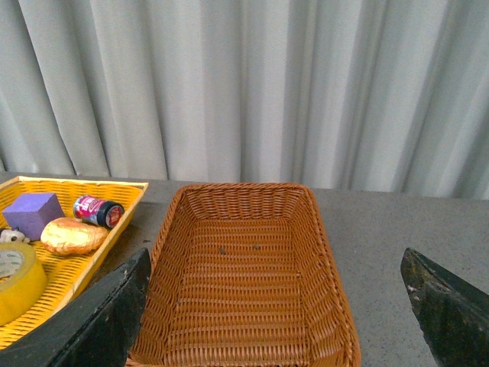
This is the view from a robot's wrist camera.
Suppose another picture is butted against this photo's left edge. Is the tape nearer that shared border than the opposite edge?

Yes

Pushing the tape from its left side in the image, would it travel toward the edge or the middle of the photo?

The middle

